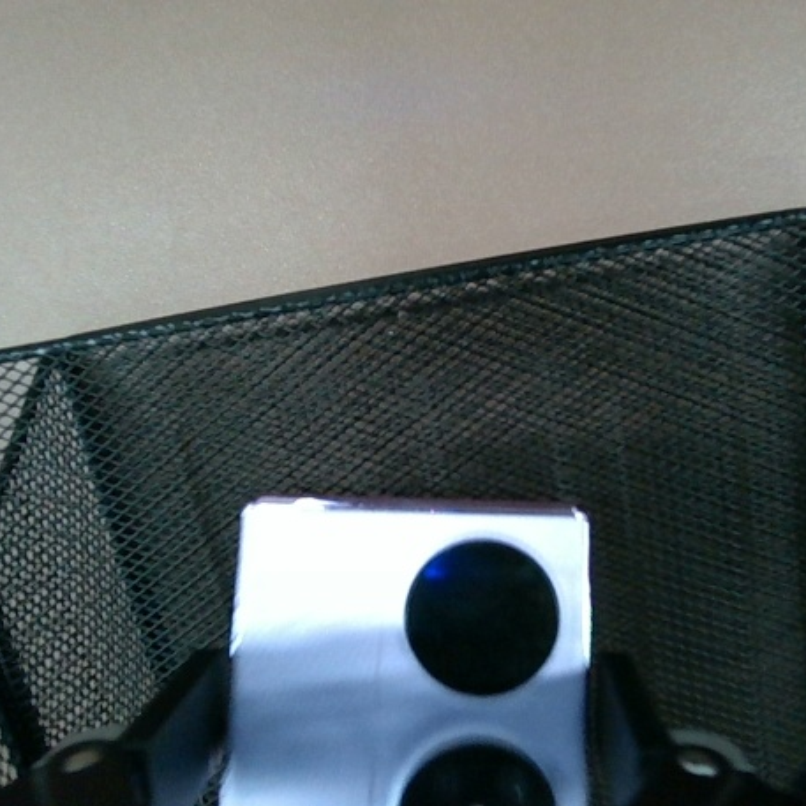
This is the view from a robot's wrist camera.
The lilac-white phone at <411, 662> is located 25 millimeters from the end effector's fingertips.
